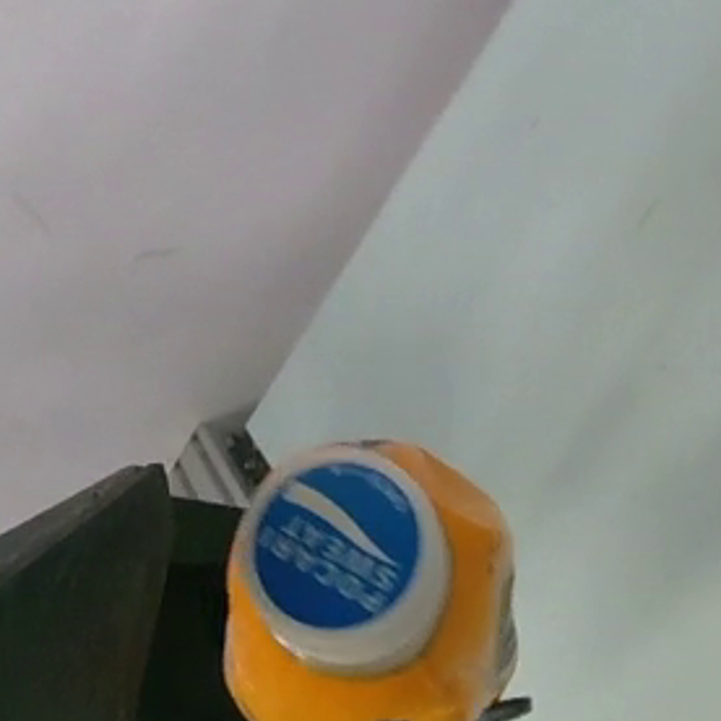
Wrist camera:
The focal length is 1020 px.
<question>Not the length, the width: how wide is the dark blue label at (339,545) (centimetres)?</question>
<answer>3.0 centimeters.</answer>
